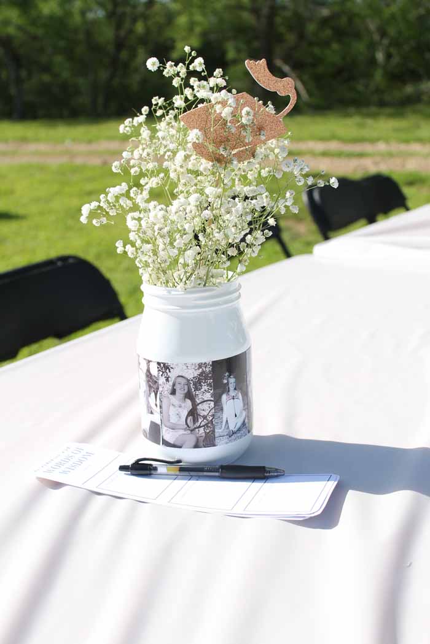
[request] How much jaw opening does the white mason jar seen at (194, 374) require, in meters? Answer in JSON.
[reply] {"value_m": 0.095}
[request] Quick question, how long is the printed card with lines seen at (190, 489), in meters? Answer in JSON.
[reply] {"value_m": 0.248}
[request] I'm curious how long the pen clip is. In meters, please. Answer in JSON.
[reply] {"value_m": 0.044}
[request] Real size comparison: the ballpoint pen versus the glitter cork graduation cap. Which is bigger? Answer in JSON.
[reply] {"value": "ballpoint pen"}
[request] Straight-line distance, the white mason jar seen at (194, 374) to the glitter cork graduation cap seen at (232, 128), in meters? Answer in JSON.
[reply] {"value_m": 0.211}
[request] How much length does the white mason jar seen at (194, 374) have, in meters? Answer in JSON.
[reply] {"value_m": 0.150}
